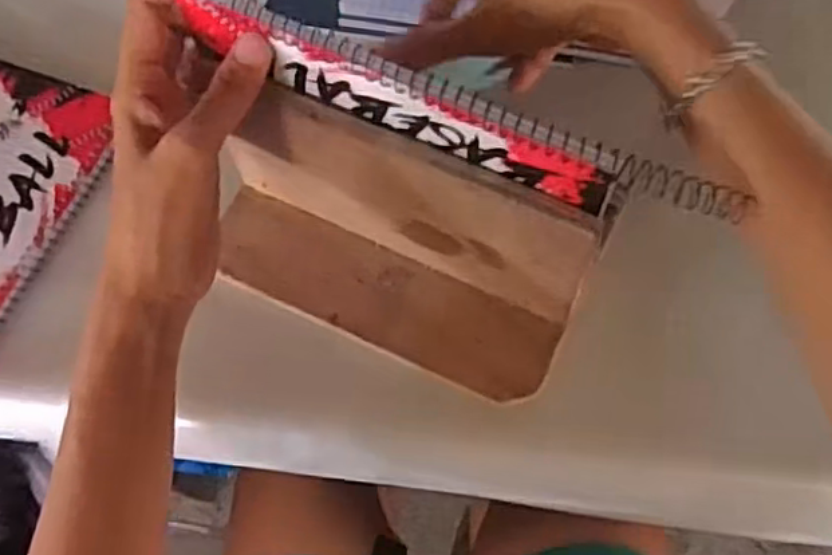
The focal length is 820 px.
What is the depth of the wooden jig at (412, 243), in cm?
39.3
